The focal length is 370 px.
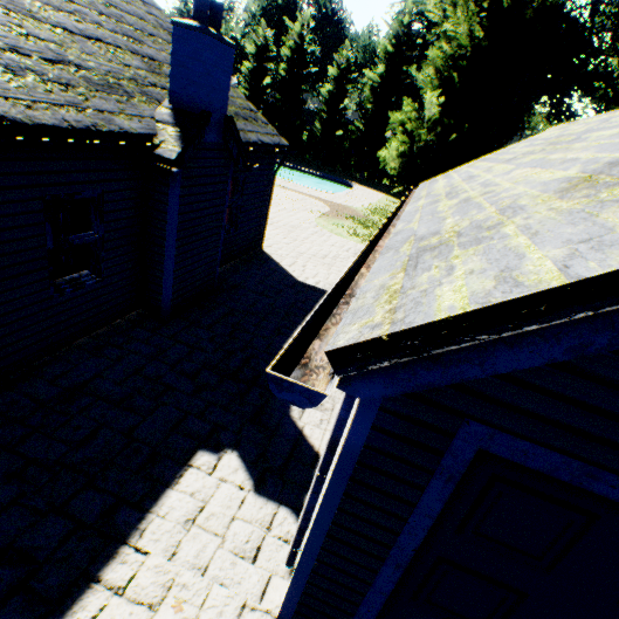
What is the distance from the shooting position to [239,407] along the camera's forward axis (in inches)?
241

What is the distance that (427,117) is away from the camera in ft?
97.7

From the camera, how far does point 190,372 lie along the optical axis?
21.7 ft

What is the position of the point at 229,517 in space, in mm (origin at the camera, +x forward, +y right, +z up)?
(4448, -937, -2484)

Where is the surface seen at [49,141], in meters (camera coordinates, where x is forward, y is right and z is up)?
(4.55, -3.03, 1.97)

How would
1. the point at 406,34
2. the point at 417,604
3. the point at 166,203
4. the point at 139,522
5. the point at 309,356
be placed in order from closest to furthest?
the point at 309,356 < the point at 417,604 < the point at 139,522 < the point at 166,203 < the point at 406,34

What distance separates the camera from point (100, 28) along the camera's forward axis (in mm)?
6635

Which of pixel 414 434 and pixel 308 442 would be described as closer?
pixel 414 434

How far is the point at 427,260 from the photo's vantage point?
2324mm

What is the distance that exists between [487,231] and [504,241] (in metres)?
0.42

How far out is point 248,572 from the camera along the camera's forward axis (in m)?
3.96

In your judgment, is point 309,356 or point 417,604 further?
point 417,604

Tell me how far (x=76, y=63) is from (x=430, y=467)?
7.03 m

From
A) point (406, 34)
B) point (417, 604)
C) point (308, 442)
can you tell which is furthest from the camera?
point (406, 34)

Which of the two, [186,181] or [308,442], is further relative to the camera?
[186,181]

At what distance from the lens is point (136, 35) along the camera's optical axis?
754 centimetres

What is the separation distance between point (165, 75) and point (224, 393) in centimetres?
641

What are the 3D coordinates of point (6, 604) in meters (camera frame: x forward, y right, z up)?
(3.34, -2.64, -2.58)

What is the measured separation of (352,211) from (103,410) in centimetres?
2112

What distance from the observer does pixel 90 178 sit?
5812 mm

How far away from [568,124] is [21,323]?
11452mm

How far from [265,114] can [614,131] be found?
4428cm

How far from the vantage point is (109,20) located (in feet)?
23.0
